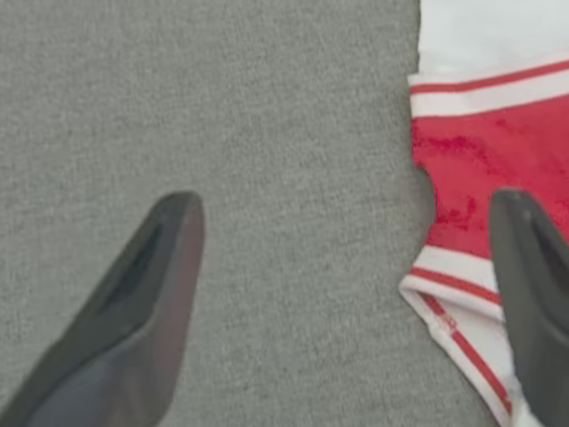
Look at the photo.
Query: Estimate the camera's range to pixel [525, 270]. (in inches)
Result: 3.4 inches
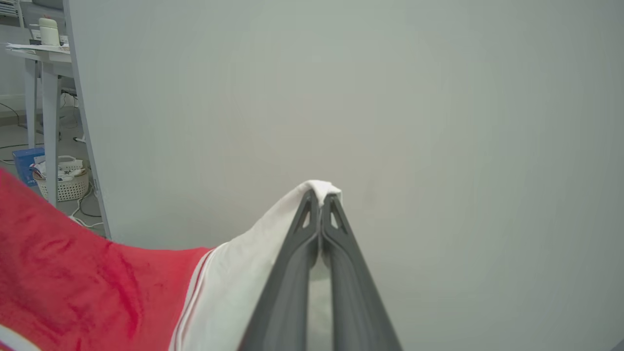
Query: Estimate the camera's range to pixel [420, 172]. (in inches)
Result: 14.4 inches
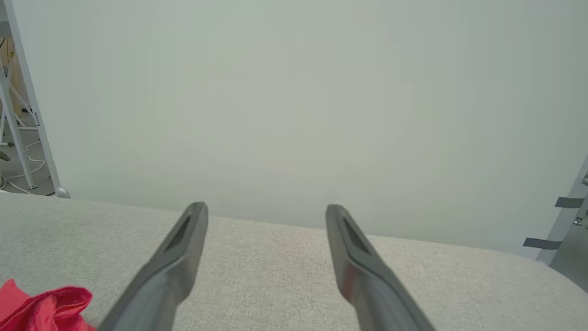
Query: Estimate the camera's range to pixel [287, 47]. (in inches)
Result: 22.3 inches
